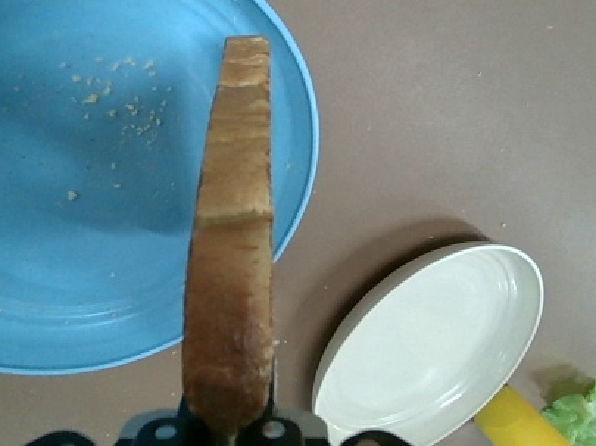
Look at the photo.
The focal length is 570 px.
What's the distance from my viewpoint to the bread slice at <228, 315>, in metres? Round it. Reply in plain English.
The bread slice at <228, 315> appears at a camera distance of 0.11 metres.

